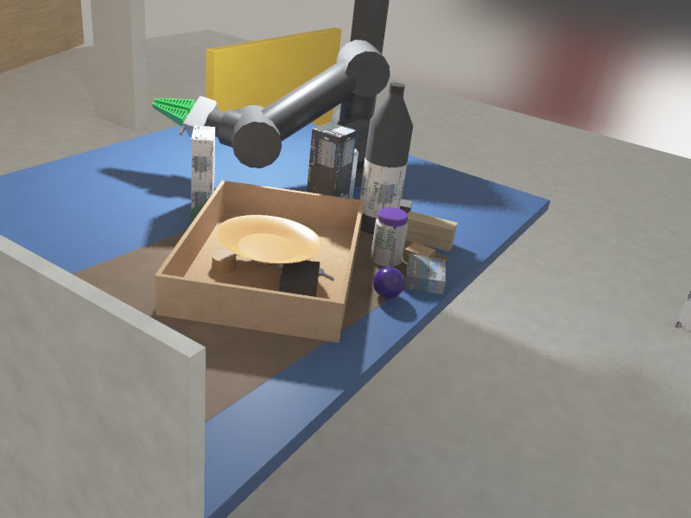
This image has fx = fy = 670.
From the lens, the ball at (389, 282) is about 1.17 metres away.
From the lens, point (610, 356) is about 2.64 metres away.
From the lens, point (276, 331) is about 1.07 metres away.
From the lens, the box at (202, 164) is about 1.34 metres away.
From the lens, point (237, 271) is about 1.22 metres away.
